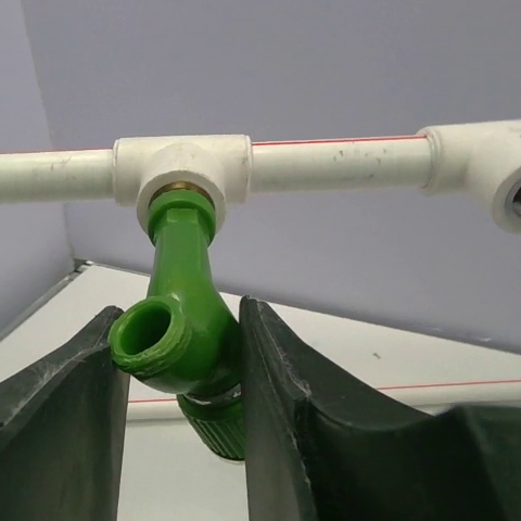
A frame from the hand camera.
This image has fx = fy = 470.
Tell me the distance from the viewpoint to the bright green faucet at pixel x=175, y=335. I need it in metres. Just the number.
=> 0.113
